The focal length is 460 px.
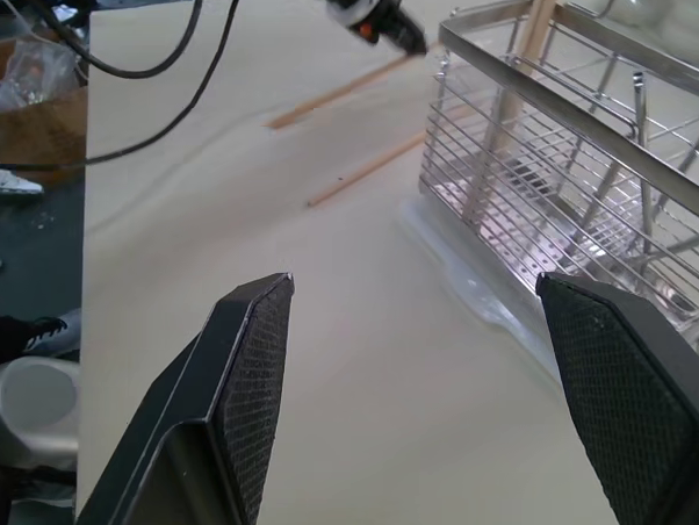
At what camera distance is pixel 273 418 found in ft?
0.267

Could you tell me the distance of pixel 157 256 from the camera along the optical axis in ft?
1.086

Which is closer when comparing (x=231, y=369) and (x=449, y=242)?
(x=231, y=369)

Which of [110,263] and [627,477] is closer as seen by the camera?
[627,477]

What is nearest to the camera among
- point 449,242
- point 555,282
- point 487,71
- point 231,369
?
point 231,369

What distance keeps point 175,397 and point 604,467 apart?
0.068 m

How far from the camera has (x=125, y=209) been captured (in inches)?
14.20

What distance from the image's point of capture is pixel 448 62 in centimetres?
28.8

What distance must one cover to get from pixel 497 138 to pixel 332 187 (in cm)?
15.3

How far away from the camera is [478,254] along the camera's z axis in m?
0.333

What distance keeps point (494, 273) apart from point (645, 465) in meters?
0.265

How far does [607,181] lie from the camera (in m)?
0.198

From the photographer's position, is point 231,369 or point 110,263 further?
point 110,263

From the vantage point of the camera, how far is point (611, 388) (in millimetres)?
72

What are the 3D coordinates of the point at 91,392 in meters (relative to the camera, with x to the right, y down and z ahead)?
(-0.153, 0.077, 0.267)

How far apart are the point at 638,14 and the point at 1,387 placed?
81.4 cm

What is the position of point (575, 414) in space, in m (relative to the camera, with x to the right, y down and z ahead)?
(0.042, 0.028, 0.085)

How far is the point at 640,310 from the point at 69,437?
0.466 meters

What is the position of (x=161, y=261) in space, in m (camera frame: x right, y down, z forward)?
(-0.135, 0.000, 0.327)

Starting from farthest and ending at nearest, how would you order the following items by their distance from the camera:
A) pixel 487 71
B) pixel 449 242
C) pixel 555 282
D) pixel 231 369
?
pixel 449 242, pixel 487 71, pixel 555 282, pixel 231 369

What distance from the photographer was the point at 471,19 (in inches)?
10.77

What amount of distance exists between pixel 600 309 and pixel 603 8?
2.338 ft

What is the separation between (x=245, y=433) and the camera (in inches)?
2.65
